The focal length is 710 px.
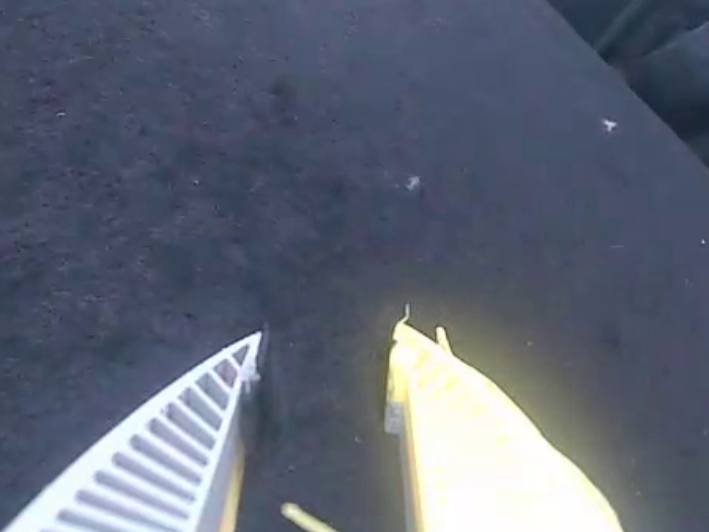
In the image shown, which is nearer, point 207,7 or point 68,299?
point 68,299

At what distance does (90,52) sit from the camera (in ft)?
0.786

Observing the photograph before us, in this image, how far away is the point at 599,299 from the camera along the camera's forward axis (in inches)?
11.41

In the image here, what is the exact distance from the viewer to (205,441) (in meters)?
0.104

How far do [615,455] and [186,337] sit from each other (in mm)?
152

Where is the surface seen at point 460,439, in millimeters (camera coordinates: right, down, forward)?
(15, 25, 104)

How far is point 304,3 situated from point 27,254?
17.2cm

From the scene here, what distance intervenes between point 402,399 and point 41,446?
0.317 ft

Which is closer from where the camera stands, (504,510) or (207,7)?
(504,510)

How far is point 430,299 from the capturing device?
0.248 m

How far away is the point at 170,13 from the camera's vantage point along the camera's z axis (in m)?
0.267

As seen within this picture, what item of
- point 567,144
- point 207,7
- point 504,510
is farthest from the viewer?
point 567,144

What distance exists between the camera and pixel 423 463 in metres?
0.099

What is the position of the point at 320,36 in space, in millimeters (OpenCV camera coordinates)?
(-14, -96, 299)

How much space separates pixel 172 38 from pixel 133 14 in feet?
0.052

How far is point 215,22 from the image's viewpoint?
10.84 inches

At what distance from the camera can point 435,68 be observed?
1.064 ft

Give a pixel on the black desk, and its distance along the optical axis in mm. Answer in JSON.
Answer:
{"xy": [101, 76], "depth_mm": 236}
